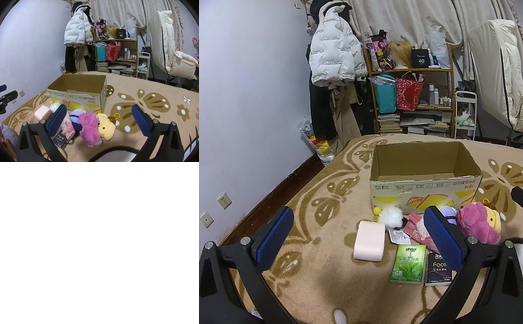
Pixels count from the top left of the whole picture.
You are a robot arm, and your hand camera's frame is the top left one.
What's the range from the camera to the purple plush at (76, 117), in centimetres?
The camera is 23.9 centimetres from the purple plush at (76, 117).
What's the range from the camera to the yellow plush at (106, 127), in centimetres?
Approximately 20.3 centimetres.
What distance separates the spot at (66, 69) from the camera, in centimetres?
Somewhere near 123.7 centimetres.
